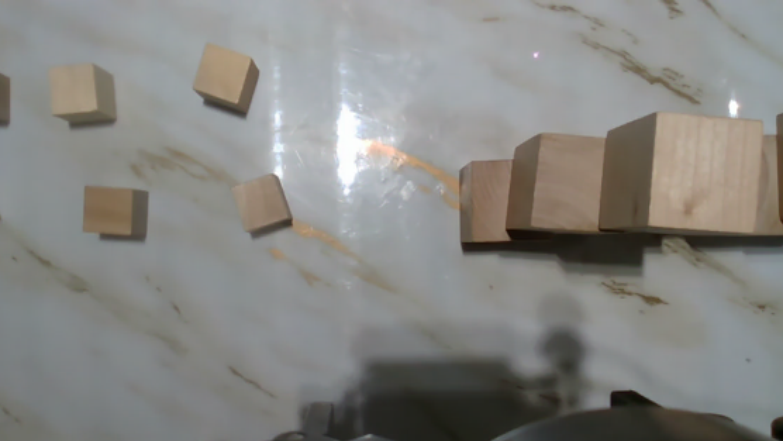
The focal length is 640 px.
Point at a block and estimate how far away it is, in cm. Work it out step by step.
Pixel: (680, 182)
Opposite edges: (678, 233), (684, 115)
Span in pixels = sqrt((684 - 678)^2 + (233 - 115)^2) = 118 px
Real span ≈ 5.1 cm
Depth = focal length * real span / span in pixels = 640 * 5.1 / 118 = 27.7 cm
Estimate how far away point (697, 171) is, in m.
0.277
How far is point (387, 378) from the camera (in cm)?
42.8
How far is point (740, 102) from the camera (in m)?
0.422
